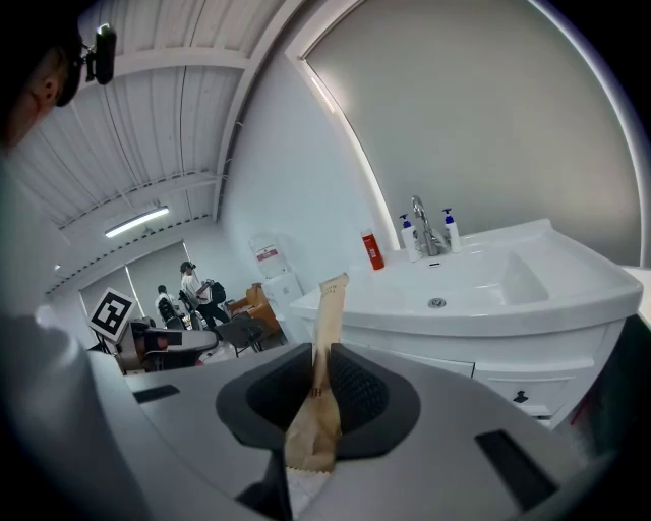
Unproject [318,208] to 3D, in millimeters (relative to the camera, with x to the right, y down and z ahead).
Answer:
(-41, -397, 1034)

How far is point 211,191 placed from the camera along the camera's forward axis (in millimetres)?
2429

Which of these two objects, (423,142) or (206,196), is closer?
(423,142)

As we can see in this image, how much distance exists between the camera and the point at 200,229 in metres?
3.038

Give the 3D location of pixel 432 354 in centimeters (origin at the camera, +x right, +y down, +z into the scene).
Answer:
(25.6, 21.2, 29.1)

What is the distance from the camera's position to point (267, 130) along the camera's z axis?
1.099m

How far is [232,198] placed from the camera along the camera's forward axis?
212.9 cm

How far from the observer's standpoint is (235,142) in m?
1.570

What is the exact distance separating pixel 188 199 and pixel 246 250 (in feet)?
5.527

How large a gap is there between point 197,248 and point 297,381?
4162 millimetres

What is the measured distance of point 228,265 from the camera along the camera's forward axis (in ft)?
10.834

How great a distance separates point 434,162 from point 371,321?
2.695 ft

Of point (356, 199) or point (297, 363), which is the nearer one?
point (297, 363)

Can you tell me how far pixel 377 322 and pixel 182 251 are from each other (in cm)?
425.6

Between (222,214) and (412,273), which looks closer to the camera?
(412,273)

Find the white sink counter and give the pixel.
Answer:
(571, 290)

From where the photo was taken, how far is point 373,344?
0.422 m

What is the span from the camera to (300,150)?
94.6cm
